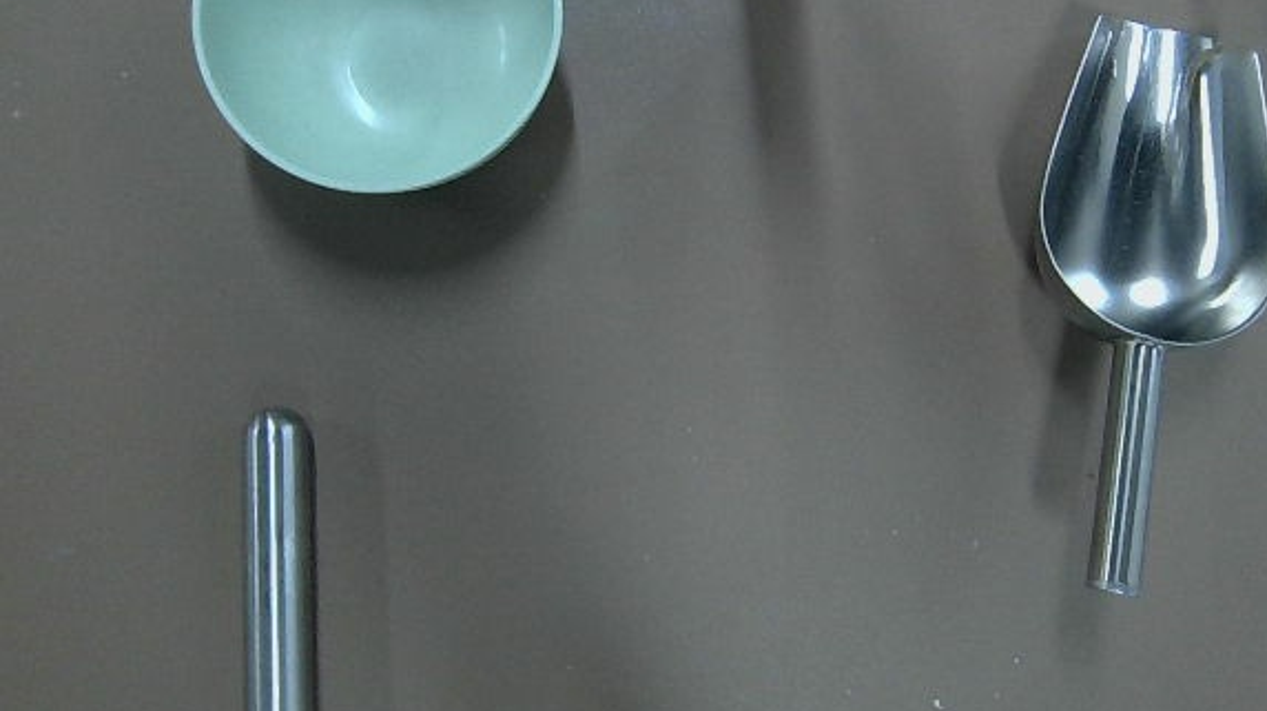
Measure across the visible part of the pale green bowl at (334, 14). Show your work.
True size ~ 13.3 cm
Edges: (193, 14), (561, 14)
Size in the image = 561 - 193 = 368 px
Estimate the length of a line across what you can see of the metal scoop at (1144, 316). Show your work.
True size ~ 23.3 cm
Edges: (1092, 583), (1199, 35)
Size in the image = sqrt((1199 - 1092)**2 + (583 - 35)**2) = 558 px
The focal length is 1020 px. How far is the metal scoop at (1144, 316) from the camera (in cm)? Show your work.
Depth = focal length * true size / size in the image = 1020 * 23.3 / 558 = 42.6 cm
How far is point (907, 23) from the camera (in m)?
0.442
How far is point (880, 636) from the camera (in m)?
0.420
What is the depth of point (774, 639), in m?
0.418
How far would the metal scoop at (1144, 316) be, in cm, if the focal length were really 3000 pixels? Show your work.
Depth = focal length * true size / size in the image = 3000 * 23.3 / 558 = 125.3 cm
